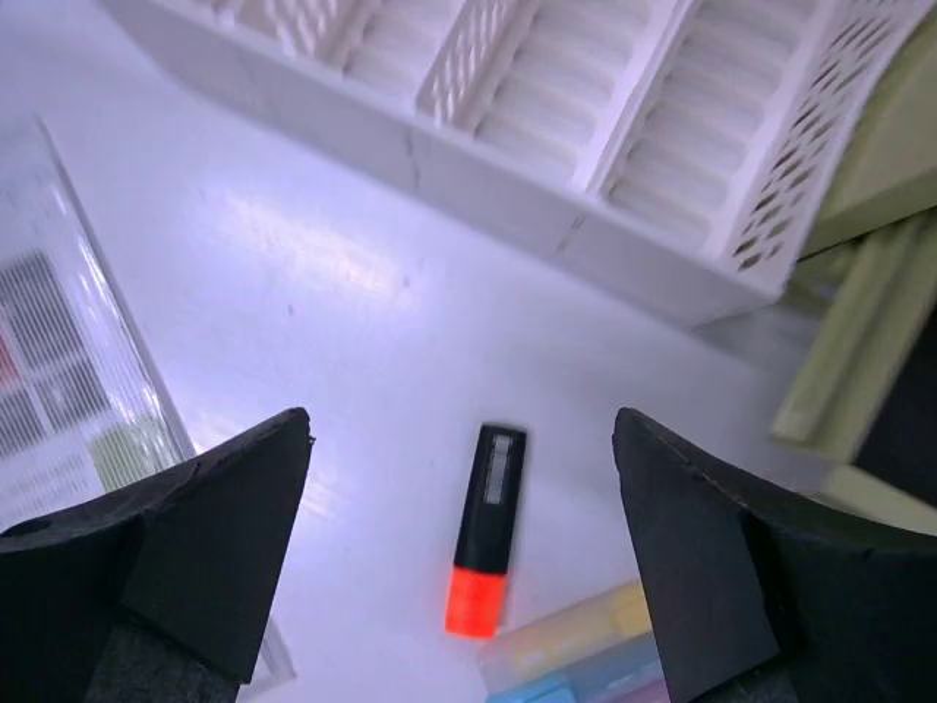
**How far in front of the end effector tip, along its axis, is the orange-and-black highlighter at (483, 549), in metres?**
0.024 metres

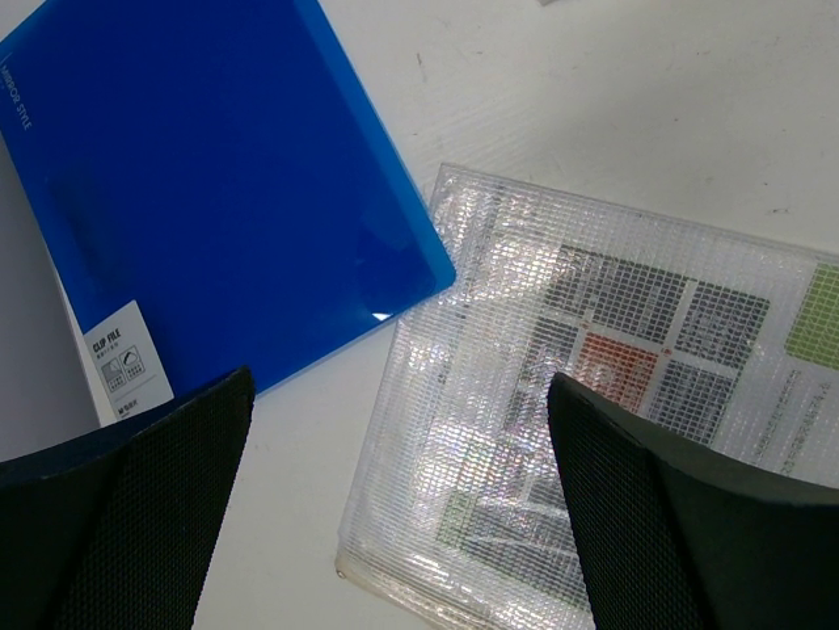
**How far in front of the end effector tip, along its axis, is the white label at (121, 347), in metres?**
0.114 metres

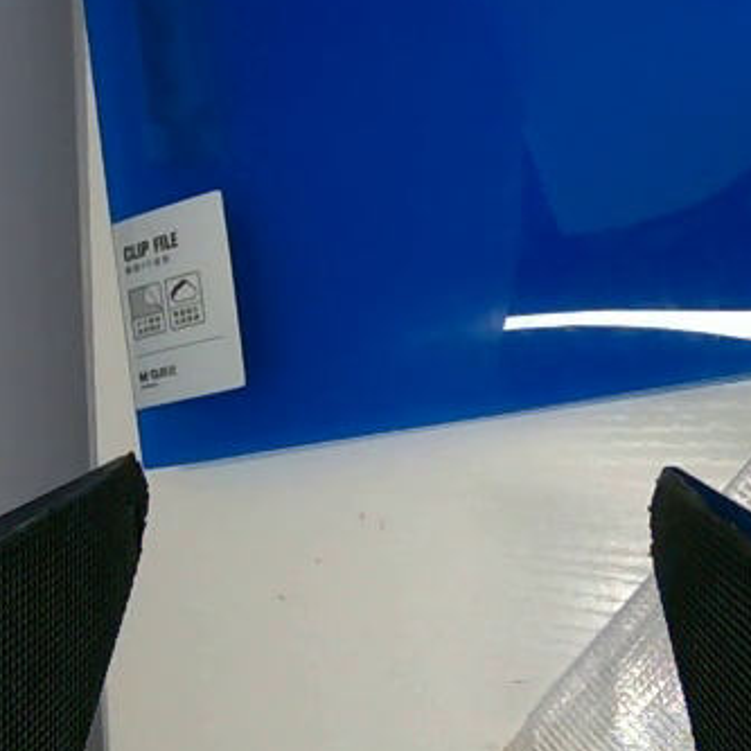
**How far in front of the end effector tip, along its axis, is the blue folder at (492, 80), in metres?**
0.161 metres

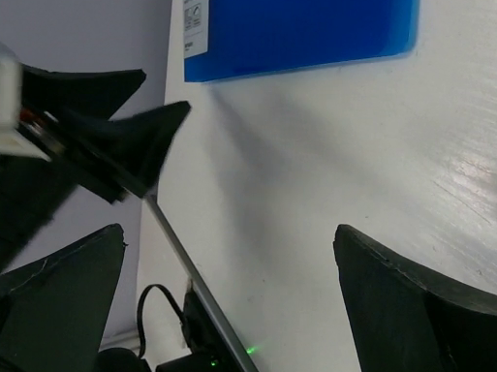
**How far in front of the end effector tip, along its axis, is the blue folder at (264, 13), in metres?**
0.189 metres

